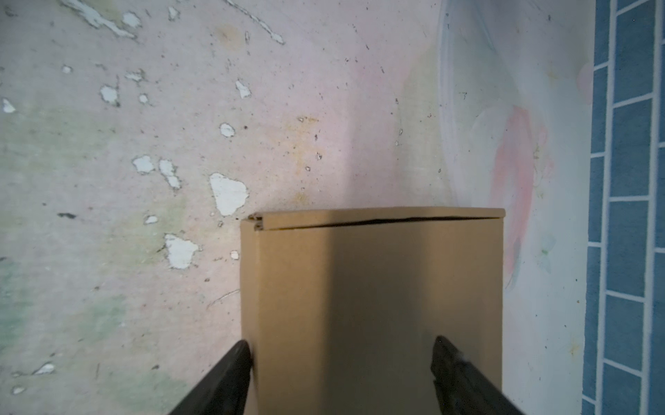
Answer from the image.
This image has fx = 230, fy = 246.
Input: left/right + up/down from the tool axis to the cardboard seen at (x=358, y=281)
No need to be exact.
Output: 1 cm right, 2 cm up
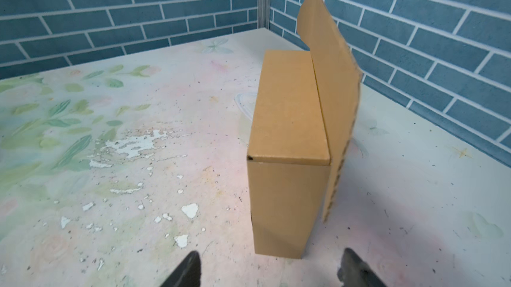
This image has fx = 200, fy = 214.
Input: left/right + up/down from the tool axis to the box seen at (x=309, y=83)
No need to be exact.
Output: 4 cm right, 5 cm up
